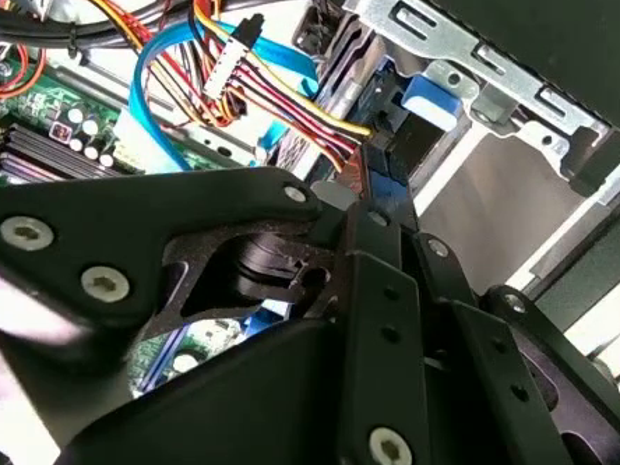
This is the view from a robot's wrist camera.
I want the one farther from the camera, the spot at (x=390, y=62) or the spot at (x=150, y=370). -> The spot at (x=150, y=370)
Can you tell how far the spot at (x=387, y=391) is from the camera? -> 7.3 cm
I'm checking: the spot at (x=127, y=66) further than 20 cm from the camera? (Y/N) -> Y
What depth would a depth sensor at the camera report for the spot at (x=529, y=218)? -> 21.9 cm
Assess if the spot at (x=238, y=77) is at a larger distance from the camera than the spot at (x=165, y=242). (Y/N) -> Y
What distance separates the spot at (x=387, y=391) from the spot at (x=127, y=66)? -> 28.6 cm
